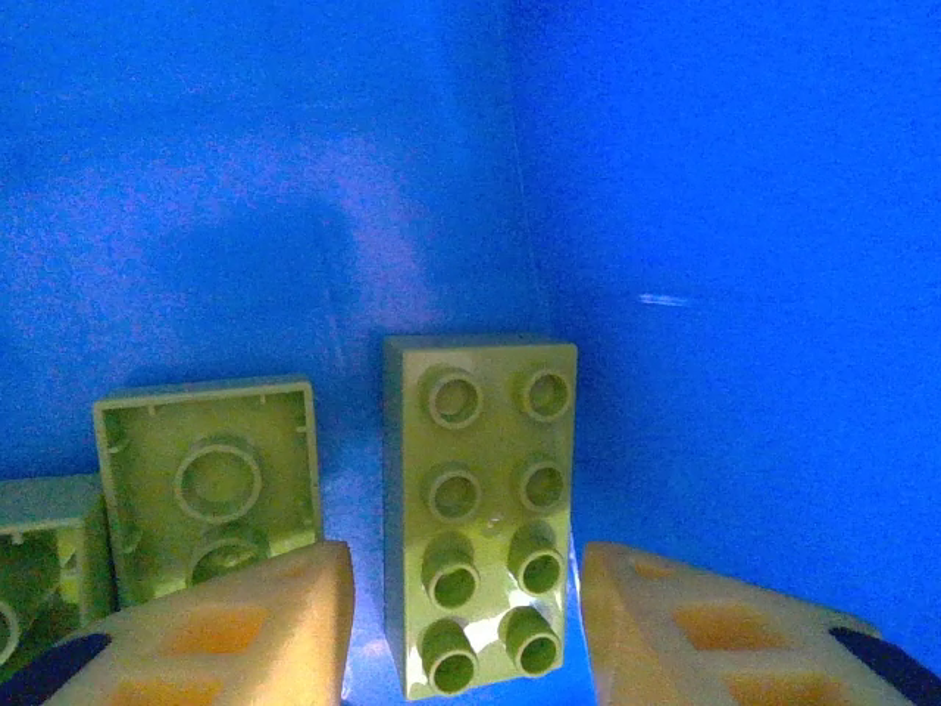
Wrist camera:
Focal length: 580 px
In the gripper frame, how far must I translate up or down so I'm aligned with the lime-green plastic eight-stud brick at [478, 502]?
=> I'd say 0.7 cm up.
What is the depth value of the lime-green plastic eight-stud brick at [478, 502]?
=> It's 9.8 cm away.
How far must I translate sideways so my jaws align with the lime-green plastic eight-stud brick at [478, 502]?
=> Approximately 0.2 cm to the right.
